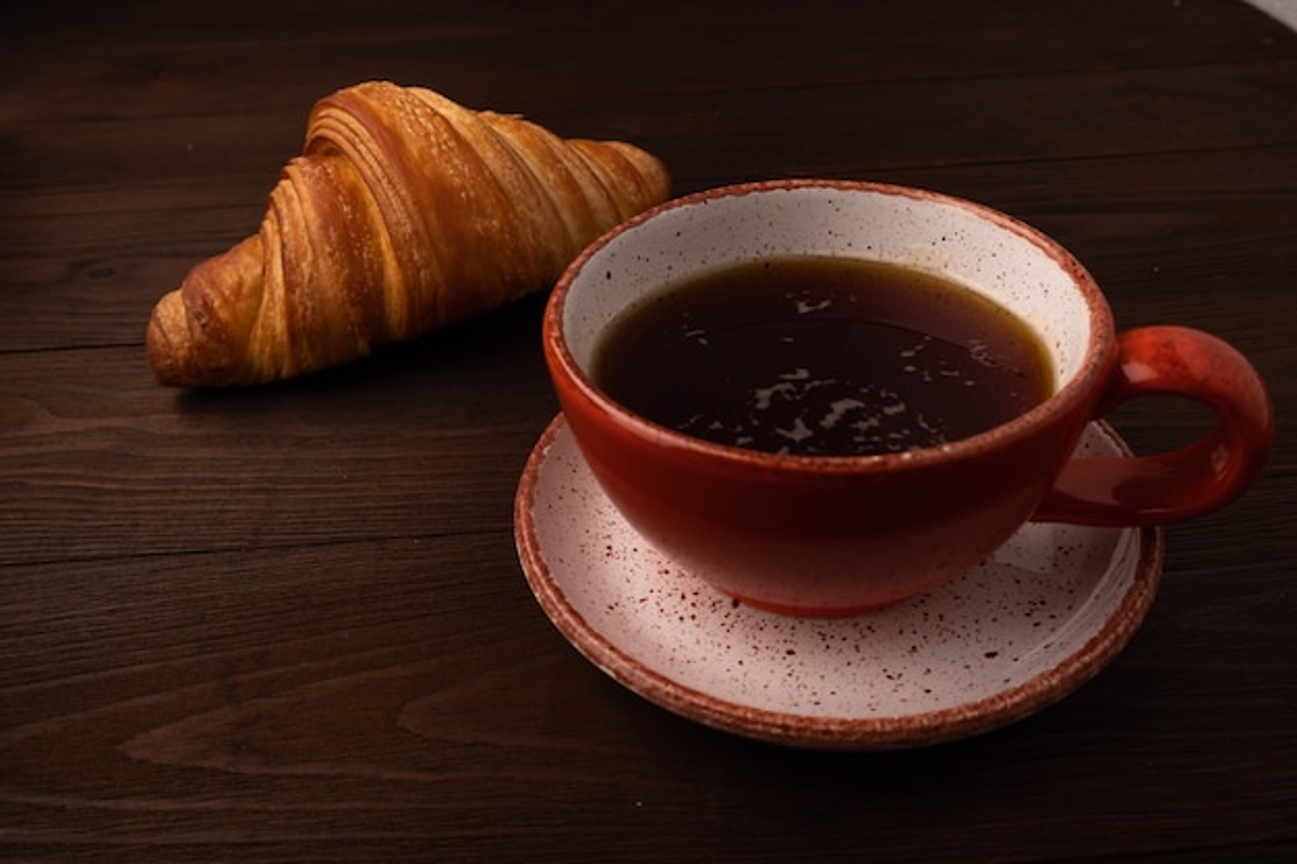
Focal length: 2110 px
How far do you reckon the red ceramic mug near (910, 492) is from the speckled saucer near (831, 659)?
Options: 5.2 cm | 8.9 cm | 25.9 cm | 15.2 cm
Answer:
5.2 cm
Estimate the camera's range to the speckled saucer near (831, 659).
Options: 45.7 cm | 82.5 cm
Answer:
45.7 cm
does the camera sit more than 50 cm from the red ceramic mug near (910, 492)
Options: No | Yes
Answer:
No
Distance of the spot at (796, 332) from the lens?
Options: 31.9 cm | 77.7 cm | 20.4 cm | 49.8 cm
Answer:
49.8 cm
